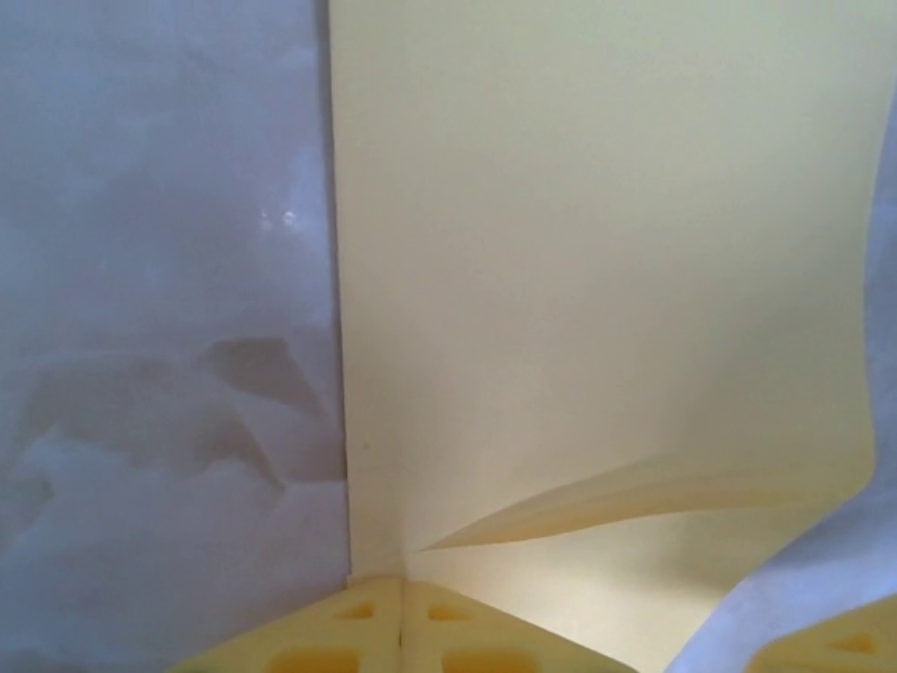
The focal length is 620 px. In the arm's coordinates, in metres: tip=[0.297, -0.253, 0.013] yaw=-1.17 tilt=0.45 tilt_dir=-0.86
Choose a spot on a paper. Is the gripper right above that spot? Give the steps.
Paper: pixel (605, 201)
Where the gripper would land: (398, 605)
Gap right in the image ≈ 0.030 m
Gap up in the image ≈ 0.059 m
Image right, in the arm's axes = (cos(yaw), sin(yaw)) = (cos(-1.17), sin(-1.17)) = (0.390, -0.921)
Image up, in the arm's axes = (-sin(yaw), cos(yaw)) = (0.921, 0.390)
Move = gap right · image right + gap up · image up = 0.030 · (0.390, -0.921) + 0.059 · (0.921, 0.390) = (0.066, -0.005) m
Goal = tip + move = (0.297, -0.253) + (0.066, -0.005) = (0.363, -0.258) m
Length of the move = √(0.066² + (-0.005)²) = 0.066 m
Lined up (within 0.02 m)? 0.066 ≥ 0.02, so no
